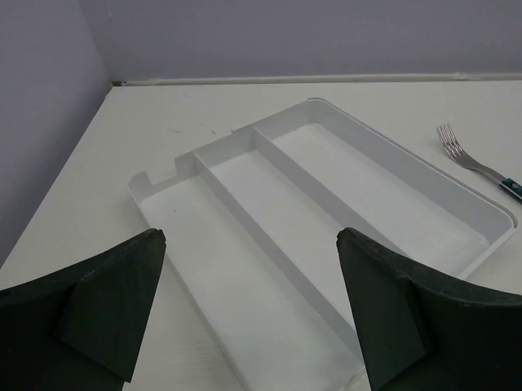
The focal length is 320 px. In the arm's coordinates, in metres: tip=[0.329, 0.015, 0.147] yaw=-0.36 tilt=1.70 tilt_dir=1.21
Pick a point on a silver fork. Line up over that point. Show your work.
Silver fork: pixel (465, 155)
Spot straight below the gripper: (261, 347)
Error right in the picture ≈ 0.250 m
Error up in the picture ≈ 0.221 m
Picture right, in the arm's axes = (cos(yaw), sin(yaw)) = (cos(-0.36), sin(-0.36)) = (0.936, -0.352)
Picture up, in the arm's axes = (-sin(yaw), cos(yaw)) = (0.352, 0.936)
Move = error right × picture right + error up × picture up = 0.250 × (0.936, -0.352) + 0.221 × (0.352, 0.936) = (0.312, 0.119) m
Goal = tip + move = (0.329, 0.015) + (0.312, 0.119) = (0.641, 0.134) m
Distance to move = √(0.312² + 0.119²) = 0.334 m
Lined up already (within 0.02 m)? 0.334 ≥ 0.02, so no
